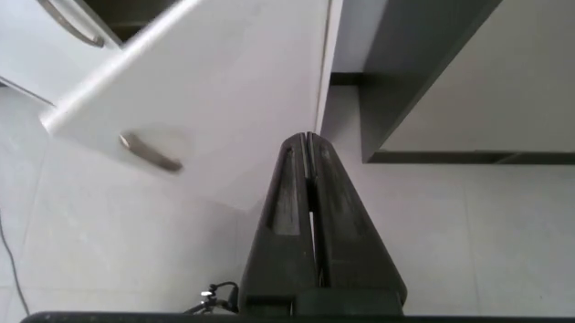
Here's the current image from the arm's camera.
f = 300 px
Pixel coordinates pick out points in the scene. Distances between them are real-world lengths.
Q: distance between the spot at pixel (97, 280) and the spot at pixel (114, 203)? -> 26.3 cm
What distance is the spot at pixel (91, 238) from the camera at? -> 102.7 cm
Depth to the spot at pixel (94, 257), please. -> 101.6 cm
distance camera the spot at pixel (57, 217) -> 104.8 cm
The spot at pixel (8, 284) closer than 200 cm to the lens? Answer yes or no. -> yes
Measure how far the spot at pixel (8, 284) and the spot at pixel (362, 177) are from each other. -> 129.5 cm
